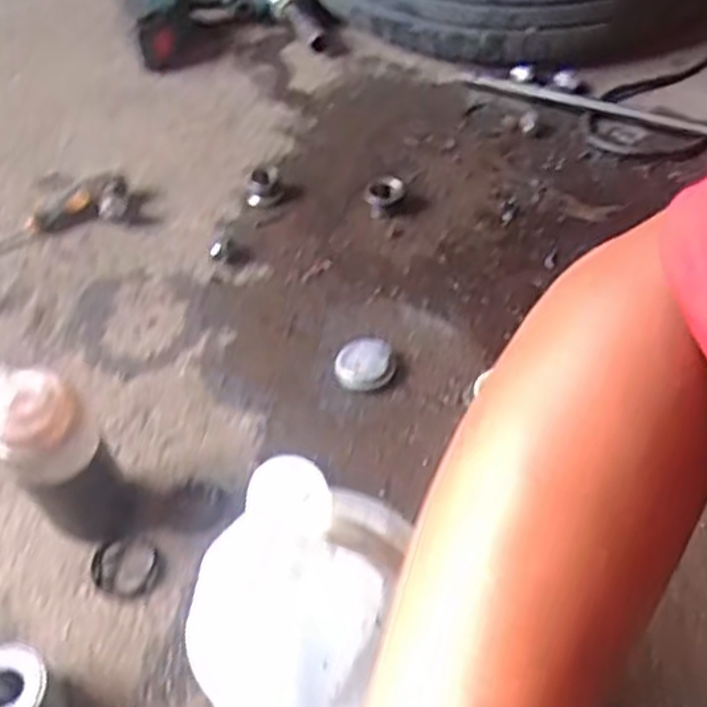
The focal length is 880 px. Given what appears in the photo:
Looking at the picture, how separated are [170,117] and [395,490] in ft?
1.86

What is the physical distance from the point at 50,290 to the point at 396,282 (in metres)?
0.34

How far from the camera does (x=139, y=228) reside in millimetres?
946

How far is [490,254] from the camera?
884 mm

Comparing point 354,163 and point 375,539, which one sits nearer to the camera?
point 375,539

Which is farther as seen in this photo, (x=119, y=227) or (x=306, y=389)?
(x=119, y=227)

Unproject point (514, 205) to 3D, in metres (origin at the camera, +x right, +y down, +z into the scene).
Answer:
(0.169, -0.153, 0.920)

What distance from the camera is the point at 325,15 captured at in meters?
1.15

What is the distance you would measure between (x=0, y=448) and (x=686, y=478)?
0.50m

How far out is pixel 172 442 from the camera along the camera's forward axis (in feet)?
2.54

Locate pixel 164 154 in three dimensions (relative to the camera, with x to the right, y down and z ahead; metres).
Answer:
(-0.210, -0.223, 1.026)

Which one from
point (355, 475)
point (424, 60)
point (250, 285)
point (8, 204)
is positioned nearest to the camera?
point (355, 475)

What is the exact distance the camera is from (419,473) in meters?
0.73

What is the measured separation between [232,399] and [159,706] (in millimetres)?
272

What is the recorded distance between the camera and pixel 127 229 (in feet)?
3.10

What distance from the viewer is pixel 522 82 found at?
40.85 inches

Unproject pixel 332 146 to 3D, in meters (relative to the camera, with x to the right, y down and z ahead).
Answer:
(-0.020, -0.224, 0.977)

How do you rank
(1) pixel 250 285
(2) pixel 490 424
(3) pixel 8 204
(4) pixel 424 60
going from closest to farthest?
(2) pixel 490 424 < (1) pixel 250 285 < (3) pixel 8 204 < (4) pixel 424 60

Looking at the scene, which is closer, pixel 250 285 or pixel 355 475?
pixel 355 475

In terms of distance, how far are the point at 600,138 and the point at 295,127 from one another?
13.61 inches

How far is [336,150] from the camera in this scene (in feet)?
3.16

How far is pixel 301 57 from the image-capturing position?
1108 millimetres

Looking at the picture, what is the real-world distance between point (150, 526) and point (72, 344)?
0.22 meters
